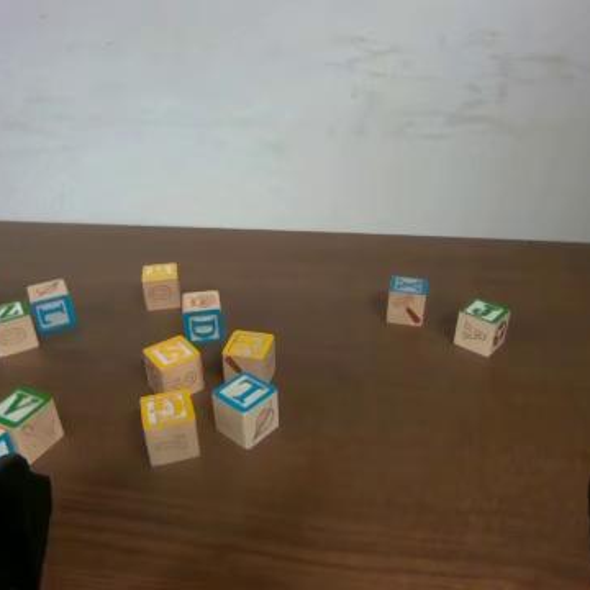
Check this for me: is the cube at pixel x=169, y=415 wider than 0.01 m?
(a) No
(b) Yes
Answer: (b) Yes
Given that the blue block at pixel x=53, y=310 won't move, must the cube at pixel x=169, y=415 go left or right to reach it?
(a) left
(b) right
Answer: (a) left
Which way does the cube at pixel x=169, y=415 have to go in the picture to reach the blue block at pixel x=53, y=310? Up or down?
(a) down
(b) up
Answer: (b) up
